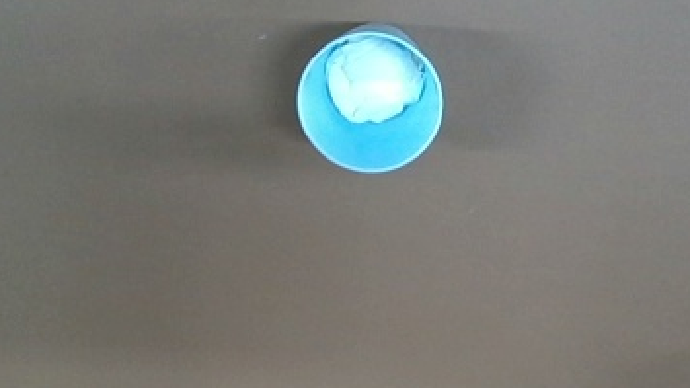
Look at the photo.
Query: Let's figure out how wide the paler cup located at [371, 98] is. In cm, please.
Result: 8.5 cm.
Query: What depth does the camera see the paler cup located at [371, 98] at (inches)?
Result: 18.0 in.
